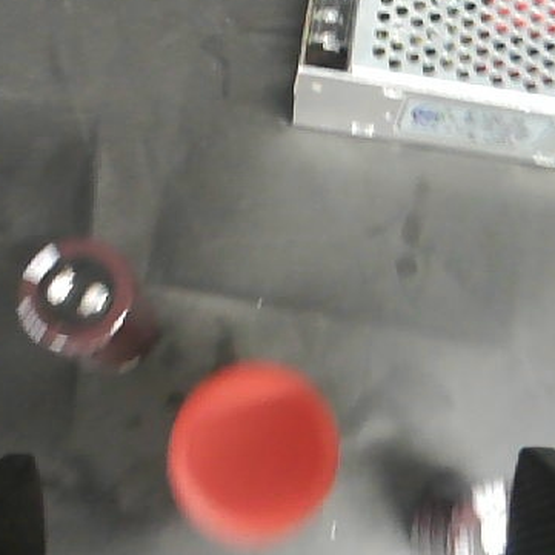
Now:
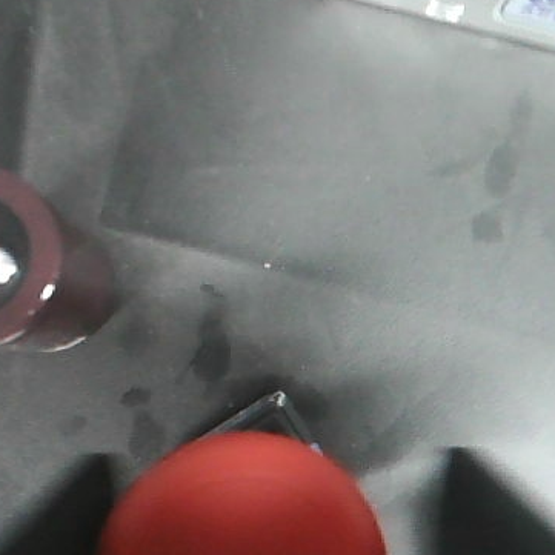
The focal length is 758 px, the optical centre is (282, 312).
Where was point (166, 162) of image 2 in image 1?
[186, 240]
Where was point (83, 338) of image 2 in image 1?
[138, 361]
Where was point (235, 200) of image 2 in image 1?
[235, 261]
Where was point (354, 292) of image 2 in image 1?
[320, 316]
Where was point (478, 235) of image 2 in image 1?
[401, 272]
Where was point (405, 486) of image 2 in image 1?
[365, 448]
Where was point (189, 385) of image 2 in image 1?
hidden
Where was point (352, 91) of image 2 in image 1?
[308, 185]
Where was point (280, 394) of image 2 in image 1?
hidden
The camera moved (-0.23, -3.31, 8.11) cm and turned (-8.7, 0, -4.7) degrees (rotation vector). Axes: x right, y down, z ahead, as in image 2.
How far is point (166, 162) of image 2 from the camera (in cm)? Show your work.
In image 1: (186, 240)
Lens distortion: small
Without the rotation = (186, 240) rotated by (8.7, 0, 4.7) degrees = (195, 113)
Shift in y = 113 - 162 = -49 px
Pixels from centre = 113 - 312 = -199 px
Depth = (focal length · move down - pixels from centre · move ahead) / shift = (758 · (-3.31) - (-199) · 8.11) / (-49) = (-2508.98 - (-1613.89)) / (-49) = -895.09 / (-49) = 18.3 cm
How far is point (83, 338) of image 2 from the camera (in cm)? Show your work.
In image 1: (138, 361)
Lens distortion: small
Without the rotation = (138, 361) rotated by (8.7, 0, 4.7) degrees = (139, 234)
Shift in y = 234 - 338 = -104 px
Pixels from centre = 234 - 312 = -78 px
Depth = (focal length · move down - pixels from centre · move ahead) / shift = (758 · (-3.31) - (-78) · 8.11) / (-104) = (-2508.98 - (-632.58)) / (-104) = -1876.4 / (-104) = 18.0 cm
